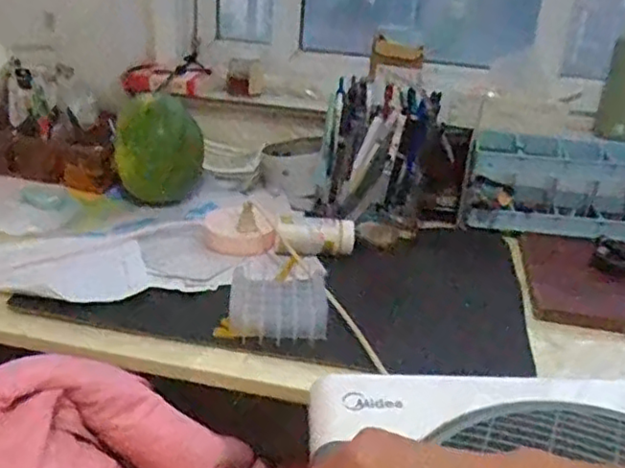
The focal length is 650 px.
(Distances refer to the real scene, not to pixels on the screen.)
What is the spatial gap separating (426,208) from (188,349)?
1.575ft

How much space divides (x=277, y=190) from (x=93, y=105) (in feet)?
1.434

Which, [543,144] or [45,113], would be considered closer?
[543,144]

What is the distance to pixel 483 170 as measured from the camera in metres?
1.061

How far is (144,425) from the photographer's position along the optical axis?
0.554 m

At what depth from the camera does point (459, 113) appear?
1132 mm

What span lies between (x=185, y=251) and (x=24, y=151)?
0.418 meters

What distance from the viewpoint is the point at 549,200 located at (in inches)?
41.56

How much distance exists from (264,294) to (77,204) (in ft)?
1.560

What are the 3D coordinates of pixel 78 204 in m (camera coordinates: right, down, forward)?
(-0.381, -0.047, 1.063)

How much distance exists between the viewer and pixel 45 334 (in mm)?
706

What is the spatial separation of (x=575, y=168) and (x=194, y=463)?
0.710 m

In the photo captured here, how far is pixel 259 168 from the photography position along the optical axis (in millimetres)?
1114

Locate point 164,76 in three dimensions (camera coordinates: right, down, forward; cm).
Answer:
(-27.6, -29.4, 121.8)

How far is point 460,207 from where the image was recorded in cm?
101.0

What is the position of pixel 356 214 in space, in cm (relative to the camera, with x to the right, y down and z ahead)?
(6.1, -2.8, 91.8)

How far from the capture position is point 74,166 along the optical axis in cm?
109.6

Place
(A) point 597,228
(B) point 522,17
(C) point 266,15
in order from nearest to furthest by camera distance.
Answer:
(A) point 597,228
(B) point 522,17
(C) point 266,15

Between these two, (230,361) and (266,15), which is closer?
(230,361)

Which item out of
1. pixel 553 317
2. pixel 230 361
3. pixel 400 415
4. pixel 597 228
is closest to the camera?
pixel 400 415

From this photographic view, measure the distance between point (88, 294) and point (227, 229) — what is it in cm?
21.5

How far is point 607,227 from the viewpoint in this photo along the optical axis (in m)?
0.967
